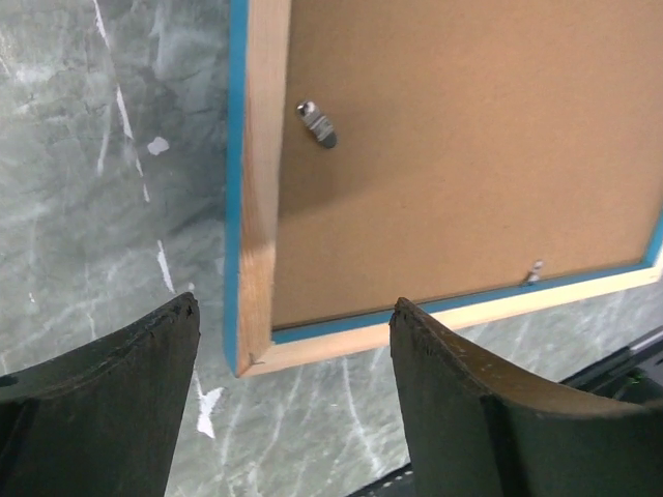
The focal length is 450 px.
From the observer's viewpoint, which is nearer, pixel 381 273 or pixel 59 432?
pixel 59 432

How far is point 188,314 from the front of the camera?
0.430 feet

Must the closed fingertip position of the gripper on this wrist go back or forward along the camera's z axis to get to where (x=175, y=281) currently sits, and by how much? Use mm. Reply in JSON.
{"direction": "forward", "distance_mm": 36}

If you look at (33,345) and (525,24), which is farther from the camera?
(525,24)

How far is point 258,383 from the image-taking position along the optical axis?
228mm

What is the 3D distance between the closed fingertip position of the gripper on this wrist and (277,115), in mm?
66

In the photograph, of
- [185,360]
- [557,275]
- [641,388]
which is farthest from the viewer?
[641,388]

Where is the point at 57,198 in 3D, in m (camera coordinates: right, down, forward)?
(-0.096, -0.018, 0.152)

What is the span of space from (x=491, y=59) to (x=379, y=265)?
0.356ft

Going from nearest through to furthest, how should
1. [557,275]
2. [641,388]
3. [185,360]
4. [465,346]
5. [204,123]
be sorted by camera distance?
1. [465,346]
2. [185,360]
3. [204,123]
4. [557,275]
5. [641,388]

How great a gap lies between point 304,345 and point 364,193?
0.246 feet

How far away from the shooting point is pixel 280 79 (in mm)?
151

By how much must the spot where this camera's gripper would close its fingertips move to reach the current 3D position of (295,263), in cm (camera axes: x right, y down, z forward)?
(-0.4, -1.2, 5.2)

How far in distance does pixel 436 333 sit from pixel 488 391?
0.033 m

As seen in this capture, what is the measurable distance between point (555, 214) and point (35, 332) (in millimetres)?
275

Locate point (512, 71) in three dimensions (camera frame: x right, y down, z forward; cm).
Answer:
(8.6, -8.4, 21.6)

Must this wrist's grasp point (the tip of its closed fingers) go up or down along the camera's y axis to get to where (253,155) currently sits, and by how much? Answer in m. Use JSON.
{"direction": "up", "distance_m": 0.051}

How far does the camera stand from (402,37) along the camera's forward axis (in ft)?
0.598

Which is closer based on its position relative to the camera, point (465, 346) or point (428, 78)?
point (465, 346)

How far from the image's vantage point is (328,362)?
9.73 inches

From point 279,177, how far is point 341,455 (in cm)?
20.0

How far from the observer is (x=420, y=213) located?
0.223 m

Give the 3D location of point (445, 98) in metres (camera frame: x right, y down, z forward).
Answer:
(0.051, -0.067, 0.204)

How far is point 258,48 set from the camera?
143 mm

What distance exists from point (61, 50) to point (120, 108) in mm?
24

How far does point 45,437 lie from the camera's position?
0.201ft

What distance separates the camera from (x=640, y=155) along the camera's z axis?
292 mm
